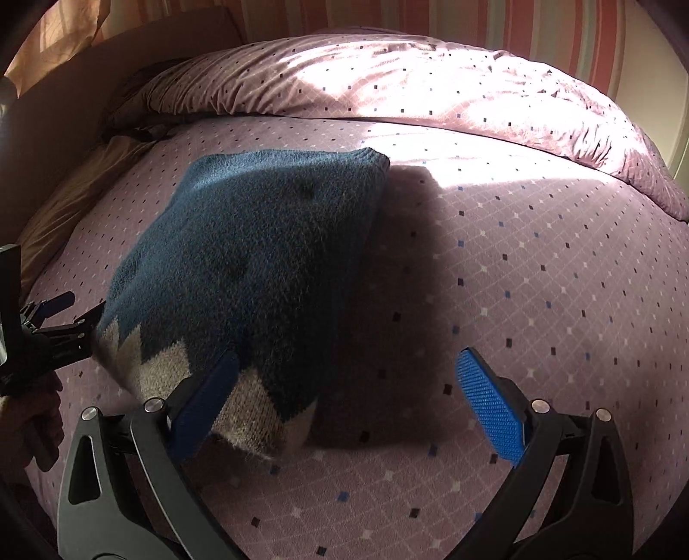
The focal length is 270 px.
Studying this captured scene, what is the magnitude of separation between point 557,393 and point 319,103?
596 mm

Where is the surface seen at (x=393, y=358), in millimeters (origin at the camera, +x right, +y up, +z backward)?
(38, -64, -198)

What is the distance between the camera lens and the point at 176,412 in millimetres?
63

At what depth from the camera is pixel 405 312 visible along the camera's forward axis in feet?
0.72

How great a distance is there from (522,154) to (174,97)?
2.858 feet

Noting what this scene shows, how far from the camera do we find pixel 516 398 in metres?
0.07

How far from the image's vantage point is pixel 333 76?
0.42 metres

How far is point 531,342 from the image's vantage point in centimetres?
19.1

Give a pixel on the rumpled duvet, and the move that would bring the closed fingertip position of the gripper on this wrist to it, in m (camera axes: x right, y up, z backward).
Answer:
[431,86], offset (0.161, 0.391, -0.259)

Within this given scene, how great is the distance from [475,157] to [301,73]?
387 millimetres

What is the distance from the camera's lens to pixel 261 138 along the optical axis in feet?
1.49

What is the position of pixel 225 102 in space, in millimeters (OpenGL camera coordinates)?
(-291, 423, -501)

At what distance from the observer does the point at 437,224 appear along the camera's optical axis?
0.913 ft

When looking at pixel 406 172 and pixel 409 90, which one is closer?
pixel 406 172

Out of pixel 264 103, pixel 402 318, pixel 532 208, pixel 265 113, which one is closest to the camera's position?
pixel 402 318

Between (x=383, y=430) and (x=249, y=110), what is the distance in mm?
660

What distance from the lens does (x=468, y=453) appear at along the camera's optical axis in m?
0.15

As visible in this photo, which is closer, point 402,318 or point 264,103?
point 402,318
